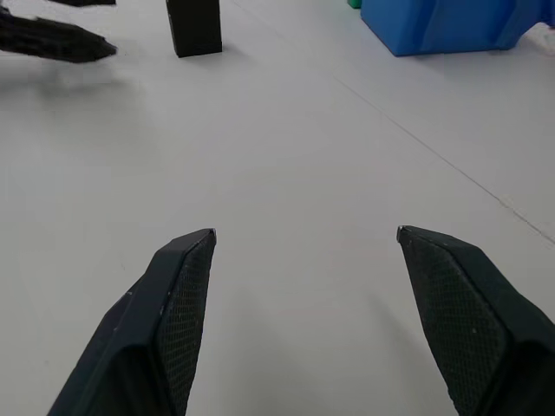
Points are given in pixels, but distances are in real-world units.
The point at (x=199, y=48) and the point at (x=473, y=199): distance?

268 mm.

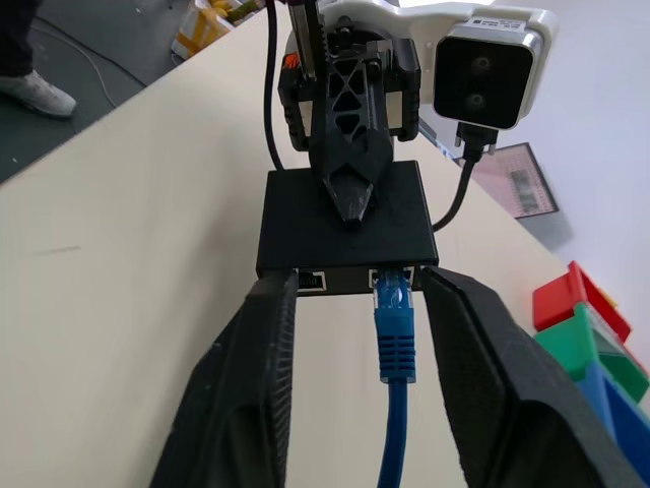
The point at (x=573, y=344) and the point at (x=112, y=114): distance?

520 mm.

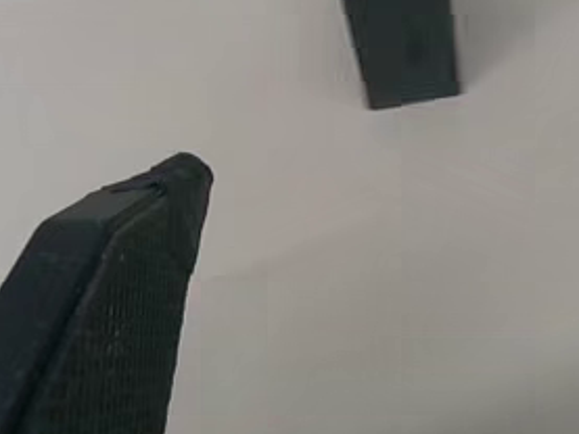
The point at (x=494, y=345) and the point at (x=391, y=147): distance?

52 mm.

